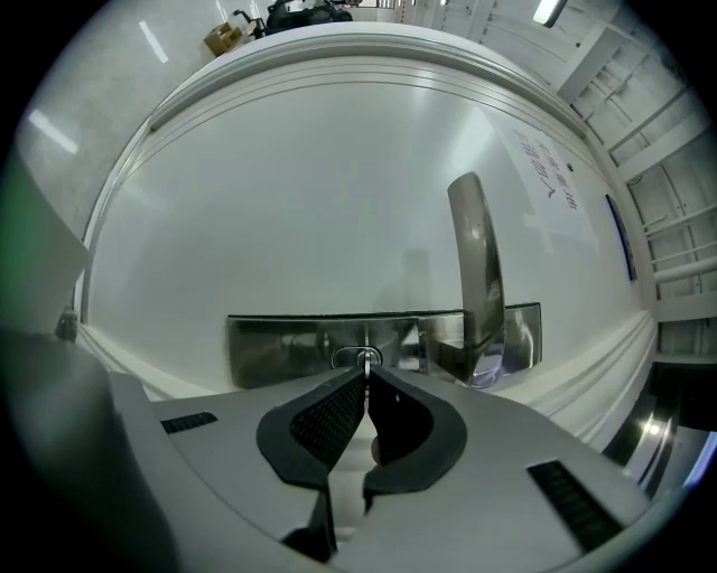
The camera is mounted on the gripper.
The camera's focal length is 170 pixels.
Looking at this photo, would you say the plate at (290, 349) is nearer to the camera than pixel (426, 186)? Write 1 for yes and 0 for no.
1
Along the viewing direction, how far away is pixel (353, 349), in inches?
5.1in.
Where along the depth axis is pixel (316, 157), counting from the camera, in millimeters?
172mm.
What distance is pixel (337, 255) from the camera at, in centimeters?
15.1cm.
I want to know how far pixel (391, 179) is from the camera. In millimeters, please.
165mm.
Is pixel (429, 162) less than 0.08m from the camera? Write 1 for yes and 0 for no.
0
